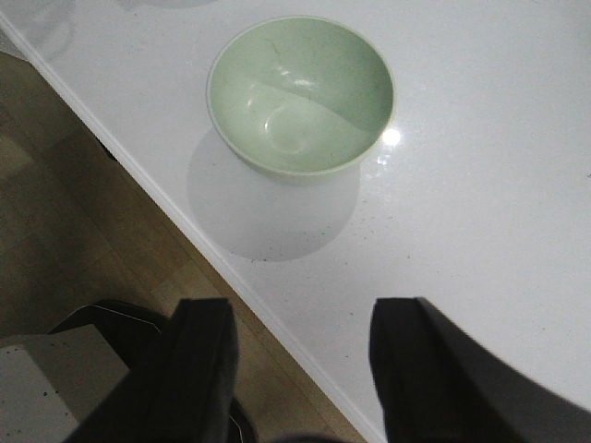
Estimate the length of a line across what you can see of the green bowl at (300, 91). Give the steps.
True size ≈ 12.8 cm
Opposite edges: (208, 96), (392, 96)
Size in the image = 392 − 208 = 184 px
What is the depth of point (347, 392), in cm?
30.9
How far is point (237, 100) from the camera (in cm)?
34.3
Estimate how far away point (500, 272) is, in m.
0.341
